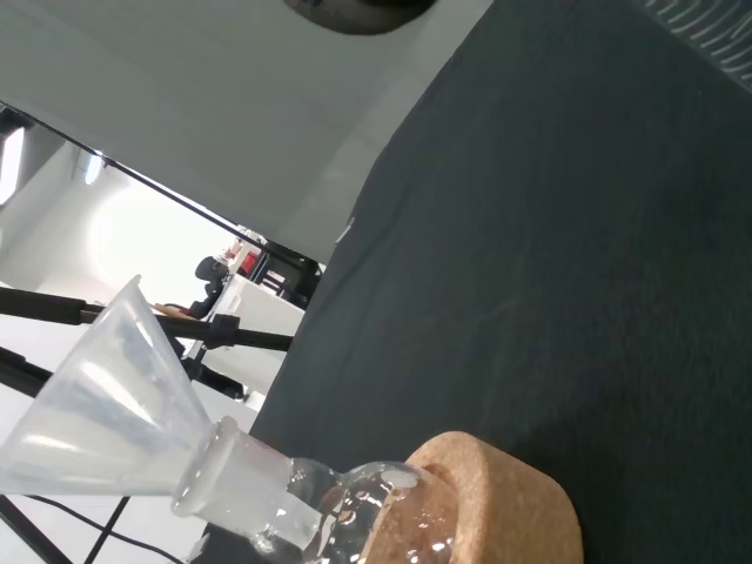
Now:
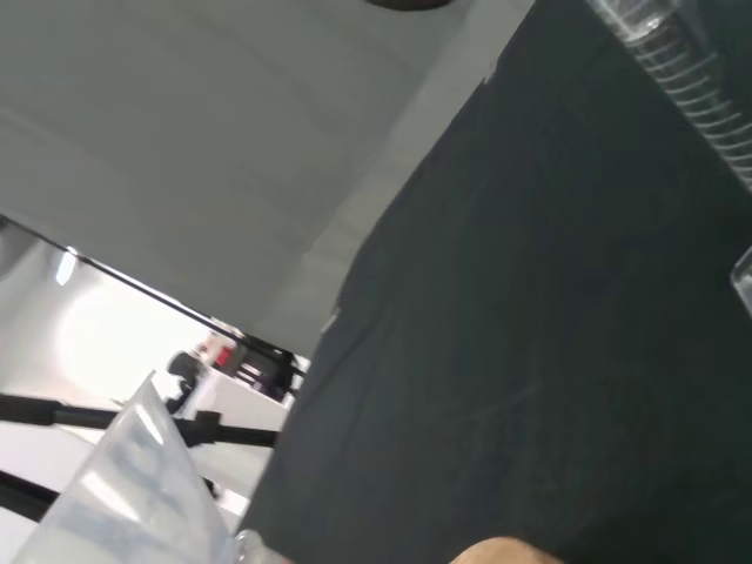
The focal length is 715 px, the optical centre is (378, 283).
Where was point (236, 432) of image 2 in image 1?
[255, 336]
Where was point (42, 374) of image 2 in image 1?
[75, 273]
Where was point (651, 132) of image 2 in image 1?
[647, 54]
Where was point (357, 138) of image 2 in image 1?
[382, 43]
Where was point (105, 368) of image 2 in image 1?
[134, 270]
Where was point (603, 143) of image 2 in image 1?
[604, 63]
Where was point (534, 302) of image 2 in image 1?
[523, 221]
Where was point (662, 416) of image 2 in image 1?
[612, 331]
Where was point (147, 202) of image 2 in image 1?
[170, 106]
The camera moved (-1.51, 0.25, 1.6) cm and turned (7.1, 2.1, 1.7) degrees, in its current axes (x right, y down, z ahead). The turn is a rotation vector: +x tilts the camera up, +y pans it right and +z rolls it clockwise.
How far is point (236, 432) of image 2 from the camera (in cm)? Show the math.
Match in image 1: (255, 336)
Lens distortion: small
Corrected for the turn = (255, 336) rotated by (-7.1, -2.1, -1.7) degrees = (228, 431)
Disparity in x = 228 - 236 = -8 px, too small to triangulate
Estimated depth ≈ 81.6 cm
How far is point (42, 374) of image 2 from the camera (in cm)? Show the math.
Match in image 1: (75, 273)
Lens distortion: small
Corrected for the turn = (75, 273) rotated by (-7.1, -2.1, -1.7) degrees = (43, 372)
Disparity in y = 372 - 374 = -2 px, too small to triangulate
Estimated depth ≈ 545.9 cm
